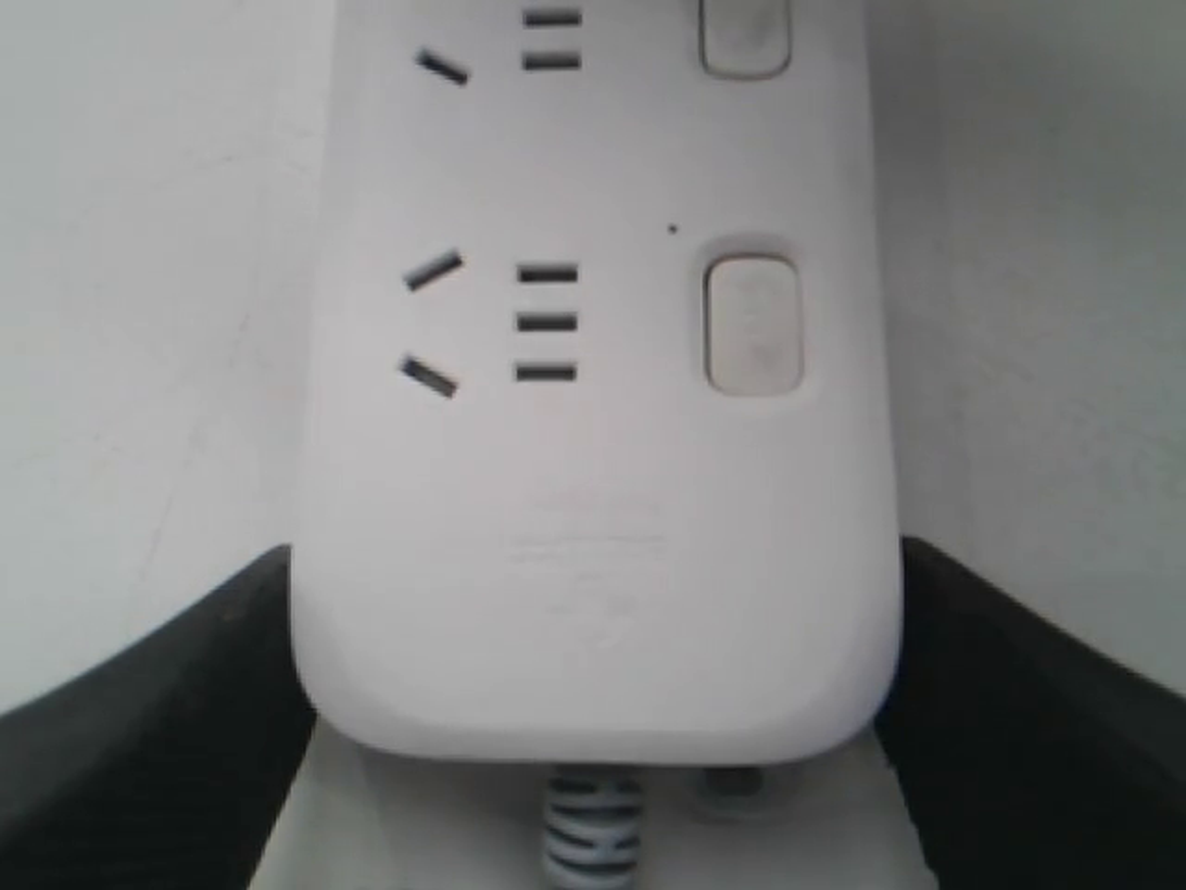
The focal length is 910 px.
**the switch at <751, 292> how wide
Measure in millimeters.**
around 11 millimeters

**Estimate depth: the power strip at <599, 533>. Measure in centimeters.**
around 10.5 centimeters

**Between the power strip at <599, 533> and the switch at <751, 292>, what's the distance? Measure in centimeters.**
around 3.4 centimeters

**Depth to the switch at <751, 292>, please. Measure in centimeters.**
around 11.1 centimeters

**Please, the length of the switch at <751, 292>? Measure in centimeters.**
around 1.7 centimeters

